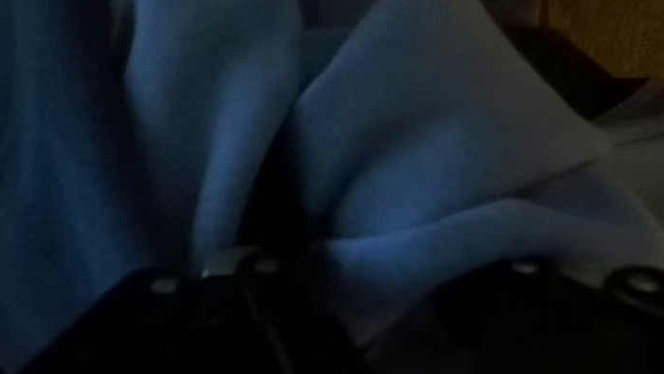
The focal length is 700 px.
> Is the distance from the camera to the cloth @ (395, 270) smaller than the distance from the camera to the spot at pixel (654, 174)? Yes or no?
Yes
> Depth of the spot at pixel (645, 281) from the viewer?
Approx. 12.8 cm
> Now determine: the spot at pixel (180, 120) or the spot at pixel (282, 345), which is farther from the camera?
The spot at pixel (180, 120)
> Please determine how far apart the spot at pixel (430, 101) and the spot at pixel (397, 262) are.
Approx. 3.0 cm
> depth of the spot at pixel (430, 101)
Approx. 13.2 cm
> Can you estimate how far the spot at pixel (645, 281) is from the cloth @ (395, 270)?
Approx. 4.1 cm
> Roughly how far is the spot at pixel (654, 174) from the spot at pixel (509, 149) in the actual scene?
Approx. 29.6 cm
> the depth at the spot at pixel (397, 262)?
Approx. 12.8 cm
